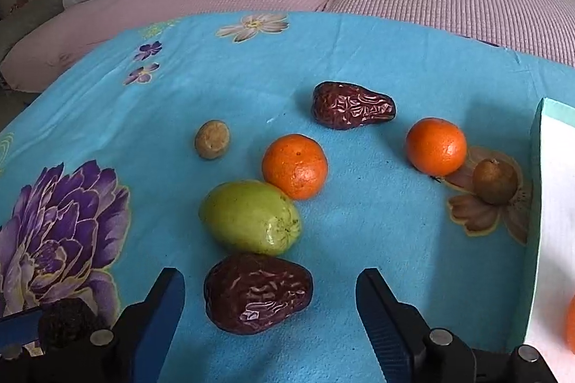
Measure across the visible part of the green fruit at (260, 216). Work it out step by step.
Physical size ≈ 5.0 cm
Edge pixels: (199, 208), (302, 223)
Apparent size = √((302 - 199)² + (223 - 208)²) = 104 px
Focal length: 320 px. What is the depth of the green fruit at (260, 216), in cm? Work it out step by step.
Distance = focal length · physical size / apparent size = 320 · 5.0 / 104 = 15.4 cm
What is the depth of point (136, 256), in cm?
17.0
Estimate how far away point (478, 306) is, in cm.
11.5
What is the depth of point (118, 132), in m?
0.259
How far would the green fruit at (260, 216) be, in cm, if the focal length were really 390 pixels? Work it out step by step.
Distance = focal length · physical size / apparent size = 390 · 5.0 / 104 = 18.8 cm
